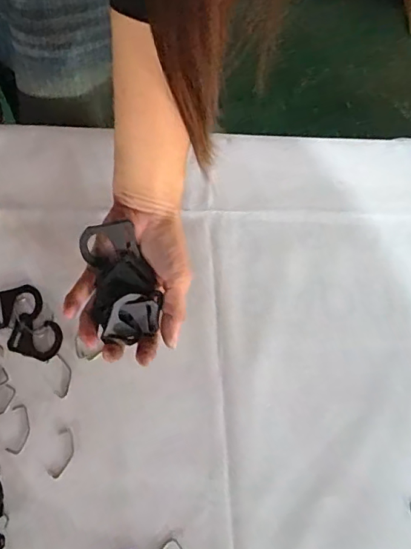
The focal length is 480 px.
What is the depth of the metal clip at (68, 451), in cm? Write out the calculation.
Edge pixels: (70, 427), (54, 479)
Physical size ≈ 4.4 cm
Size in the image = √((70 - 54)² + (479 - 427)²) = 54 px
Distance from the camera = focal length × physical size / size in the image = 480 × 4.4 / 54 = 39.1 cm
